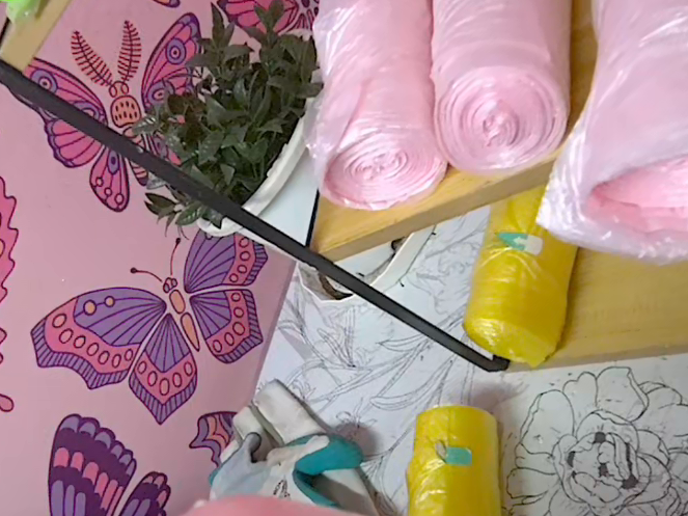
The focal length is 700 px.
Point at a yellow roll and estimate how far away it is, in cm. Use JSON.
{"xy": [458, 458], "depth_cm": 40.7}
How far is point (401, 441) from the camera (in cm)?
50.5
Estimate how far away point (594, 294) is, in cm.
40.7
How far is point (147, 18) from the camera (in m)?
0.710
